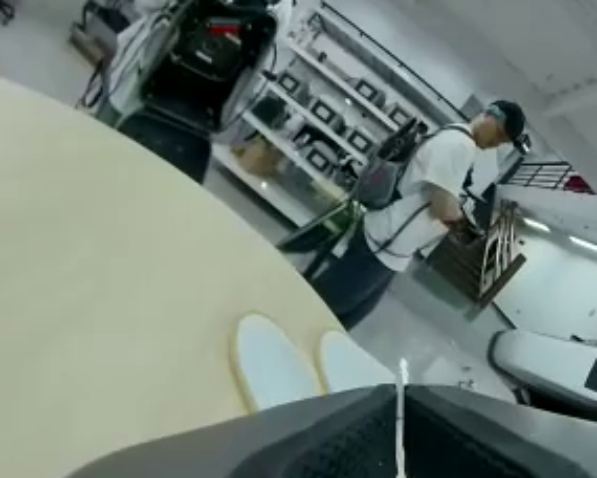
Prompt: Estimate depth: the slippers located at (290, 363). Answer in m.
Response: 0.451 m

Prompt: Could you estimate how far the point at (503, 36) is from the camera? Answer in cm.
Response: 238.1 cm

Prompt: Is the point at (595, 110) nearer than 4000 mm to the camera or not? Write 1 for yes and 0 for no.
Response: 1

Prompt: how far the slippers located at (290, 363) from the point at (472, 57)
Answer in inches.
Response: 147.3 in

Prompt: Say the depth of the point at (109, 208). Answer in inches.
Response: 19.0 in

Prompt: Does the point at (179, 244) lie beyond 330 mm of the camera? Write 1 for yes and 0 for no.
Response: 1

